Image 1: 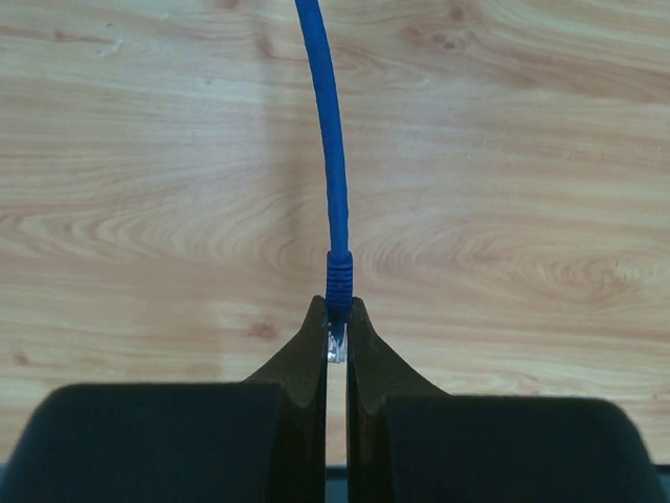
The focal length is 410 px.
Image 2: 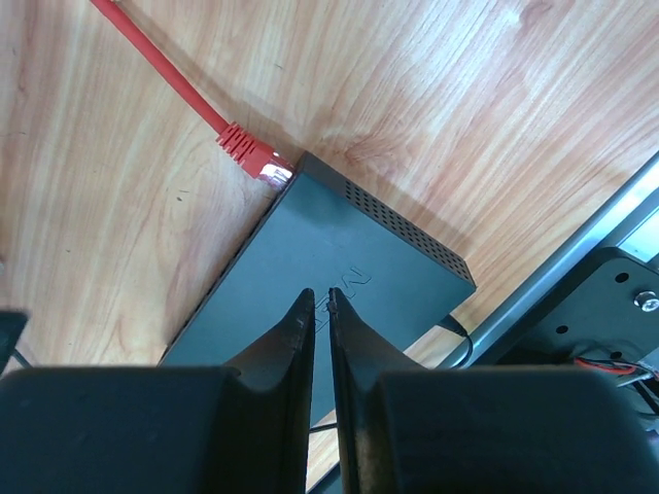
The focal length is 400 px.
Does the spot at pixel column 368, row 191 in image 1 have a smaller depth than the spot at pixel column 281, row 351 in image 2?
nope
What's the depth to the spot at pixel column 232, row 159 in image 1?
182 mm
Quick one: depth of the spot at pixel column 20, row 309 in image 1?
207 mm
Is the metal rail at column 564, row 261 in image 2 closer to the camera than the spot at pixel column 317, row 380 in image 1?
nope
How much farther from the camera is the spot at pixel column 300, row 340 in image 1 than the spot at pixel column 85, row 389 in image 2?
72 mm
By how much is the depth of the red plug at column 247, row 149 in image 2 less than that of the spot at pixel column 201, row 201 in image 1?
25 mm
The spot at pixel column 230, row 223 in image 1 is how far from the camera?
196 mm
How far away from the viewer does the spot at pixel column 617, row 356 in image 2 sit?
230 mm
